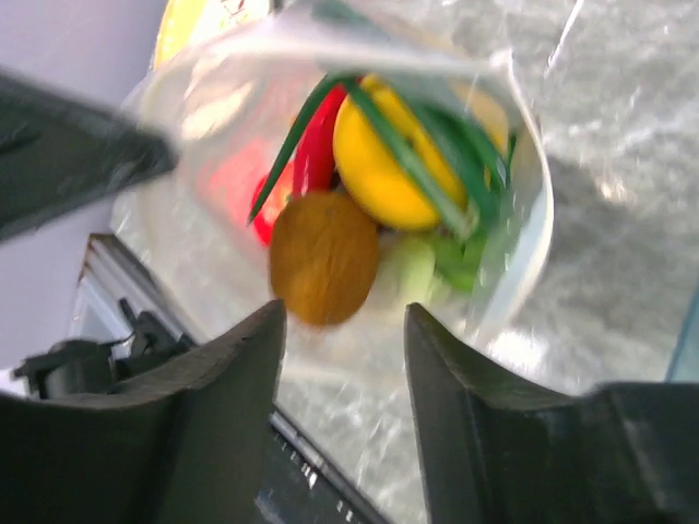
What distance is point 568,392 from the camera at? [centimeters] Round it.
25 cm

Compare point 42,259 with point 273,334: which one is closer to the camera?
point 273,334

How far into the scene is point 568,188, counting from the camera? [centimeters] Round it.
26 cm

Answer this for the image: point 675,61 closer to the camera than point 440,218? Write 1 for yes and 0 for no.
0

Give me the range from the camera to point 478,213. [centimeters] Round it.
18 cm

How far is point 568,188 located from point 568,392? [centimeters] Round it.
12 cm

